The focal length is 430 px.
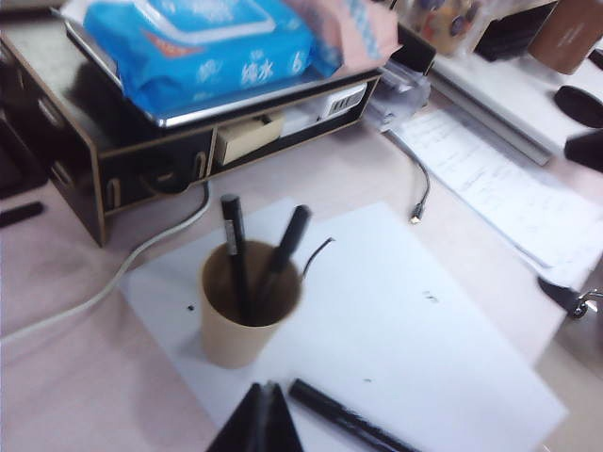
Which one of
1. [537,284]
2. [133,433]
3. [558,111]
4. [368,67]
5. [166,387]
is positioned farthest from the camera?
[558,111]

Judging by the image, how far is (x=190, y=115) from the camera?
1.167 ft

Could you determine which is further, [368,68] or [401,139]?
[401,139]

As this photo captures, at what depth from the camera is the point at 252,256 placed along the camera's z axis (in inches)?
13.14

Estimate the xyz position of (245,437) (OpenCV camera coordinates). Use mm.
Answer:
(-12, 39, 79)

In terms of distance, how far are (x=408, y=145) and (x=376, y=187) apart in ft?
0.402

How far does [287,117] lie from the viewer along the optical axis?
49.2 cm

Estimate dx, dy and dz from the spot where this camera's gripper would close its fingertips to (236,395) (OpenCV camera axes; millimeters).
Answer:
(-49, 97, 247)

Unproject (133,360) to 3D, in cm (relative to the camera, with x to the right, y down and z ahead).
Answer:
(-13.8, 10.4, 33.7)

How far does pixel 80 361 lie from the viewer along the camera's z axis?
1.069ft

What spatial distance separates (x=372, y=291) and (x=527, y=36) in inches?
27.47

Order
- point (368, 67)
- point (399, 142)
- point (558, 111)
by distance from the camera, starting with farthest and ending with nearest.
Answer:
1. point (558, 111)
2. point (399, 142)
3. point (368, 67)

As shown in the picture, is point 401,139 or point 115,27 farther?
point 401,139

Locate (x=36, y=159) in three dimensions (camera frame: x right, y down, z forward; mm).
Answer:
(-267, -66, 419)

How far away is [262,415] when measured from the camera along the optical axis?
3.64 inches

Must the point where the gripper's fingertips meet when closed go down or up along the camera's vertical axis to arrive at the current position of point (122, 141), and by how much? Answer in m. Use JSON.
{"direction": "up", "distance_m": 0.103}

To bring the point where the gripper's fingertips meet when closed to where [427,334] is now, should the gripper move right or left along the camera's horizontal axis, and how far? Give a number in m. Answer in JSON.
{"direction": "right", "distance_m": 0.128}

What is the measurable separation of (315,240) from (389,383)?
0.541 feet

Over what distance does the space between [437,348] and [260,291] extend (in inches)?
7.84

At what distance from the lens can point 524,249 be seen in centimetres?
56.2

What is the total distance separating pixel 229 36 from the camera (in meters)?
0.364

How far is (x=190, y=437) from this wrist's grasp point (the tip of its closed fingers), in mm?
260

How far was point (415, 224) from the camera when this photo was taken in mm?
534

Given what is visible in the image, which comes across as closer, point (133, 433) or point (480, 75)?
point (133, 433)

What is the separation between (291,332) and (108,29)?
288mm

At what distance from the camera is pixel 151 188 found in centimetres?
35.3

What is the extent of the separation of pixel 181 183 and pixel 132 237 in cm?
8.5
